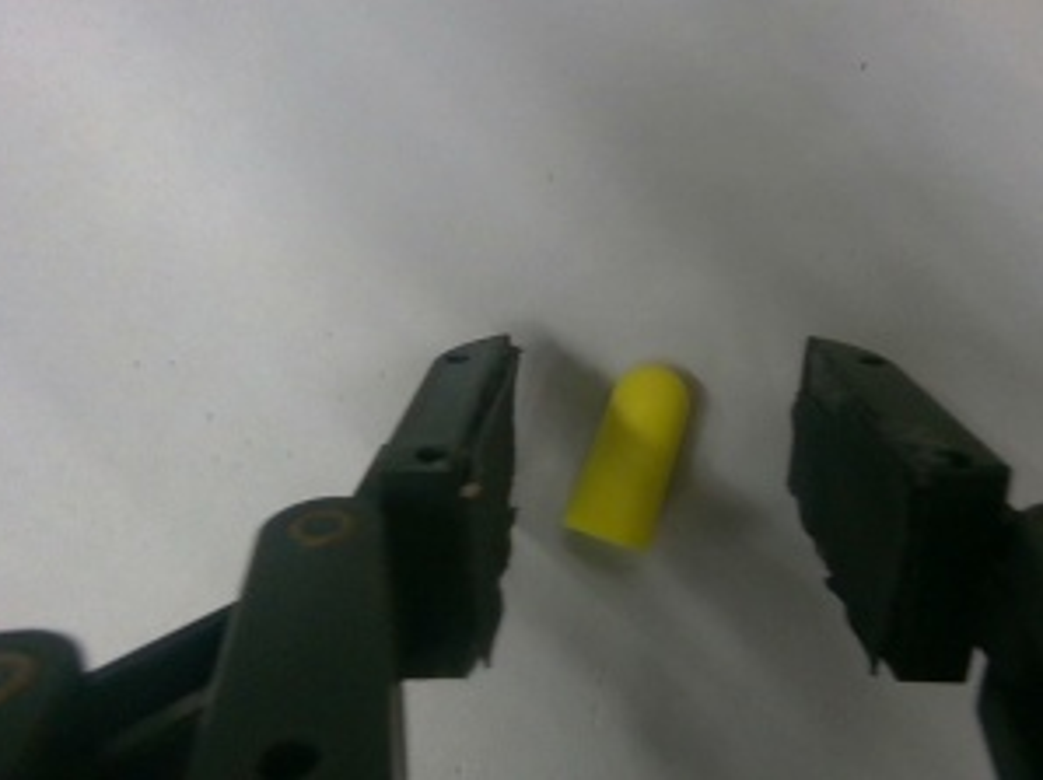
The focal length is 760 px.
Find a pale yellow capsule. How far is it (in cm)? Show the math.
Location: (621, 491)
Endpoints: (605, 541), (657, 366)
Span in pixels = √((657 - 605)² + (541 - 366)²) = 183 px
Physical span ≈ 2.4 cm
Distance = focal length × physical span / span in pixels = 760 × 2.4 / 183 = 10.0 cm
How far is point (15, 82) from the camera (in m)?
0.116
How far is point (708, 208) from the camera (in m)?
0.113
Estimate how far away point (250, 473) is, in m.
0.112
